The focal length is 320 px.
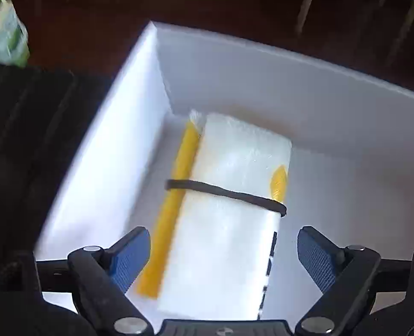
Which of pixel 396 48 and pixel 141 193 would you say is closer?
pixel 141 193

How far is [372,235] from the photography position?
0.28 meters

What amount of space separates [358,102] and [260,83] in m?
0.08

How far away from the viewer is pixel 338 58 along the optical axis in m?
0.99

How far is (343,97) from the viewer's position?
0.755 ft

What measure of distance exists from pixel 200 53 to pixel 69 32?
1.09m

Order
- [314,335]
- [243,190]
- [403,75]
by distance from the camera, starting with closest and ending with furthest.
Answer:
[314,335], [243,190], [403,75]

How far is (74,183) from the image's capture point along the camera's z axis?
180mm

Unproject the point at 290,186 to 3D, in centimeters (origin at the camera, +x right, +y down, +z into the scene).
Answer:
(7.9, 1.8, 29.7)

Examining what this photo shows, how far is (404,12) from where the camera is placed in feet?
3.56

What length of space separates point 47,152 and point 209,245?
222 millimetres

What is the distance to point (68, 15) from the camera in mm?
1109

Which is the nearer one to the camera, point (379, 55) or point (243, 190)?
point (243, 190)

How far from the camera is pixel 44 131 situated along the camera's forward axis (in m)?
0.34

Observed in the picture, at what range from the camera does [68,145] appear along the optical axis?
33.5 cm

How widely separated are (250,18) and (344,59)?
375mm

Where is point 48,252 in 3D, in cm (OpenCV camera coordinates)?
(-9.1, 4.9, 16.3)
